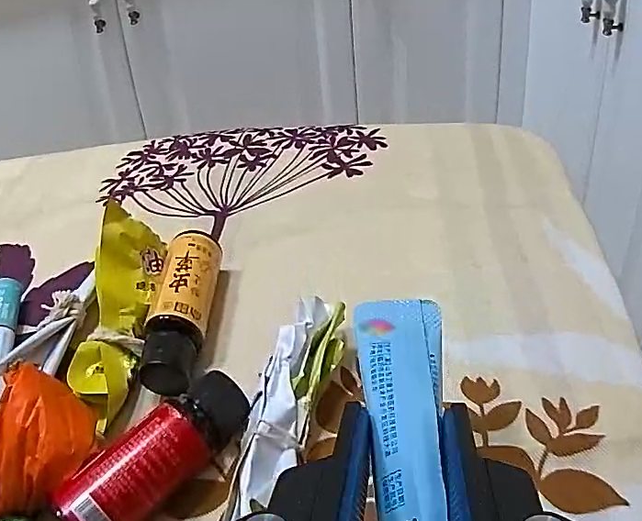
**From where the camera stands, is the point at (254, 241) or the point at (282, 60) closer?**
The point at (254, 241)

**Which is the more faraway one, the point at (384, 461) or the point at (509, 49)?**
The point at (509, 49)

**Which is closer to where the photo was taken from, the point at (253, 24) or the point at (589, 348)?**
The point at (589, 348)

**Can you tell how far the point at (142, 120) is from the camera?**
1118 mm

**What's the spatial distance between the point at (253, 24) and the point at (282, 60)?**
95 mm

